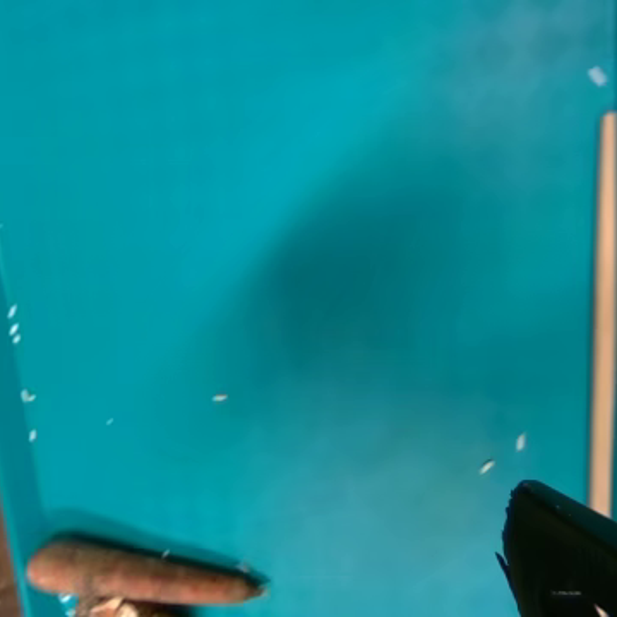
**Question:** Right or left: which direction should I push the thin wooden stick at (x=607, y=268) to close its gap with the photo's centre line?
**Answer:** left

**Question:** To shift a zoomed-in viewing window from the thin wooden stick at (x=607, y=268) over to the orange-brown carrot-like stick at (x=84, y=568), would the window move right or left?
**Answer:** left

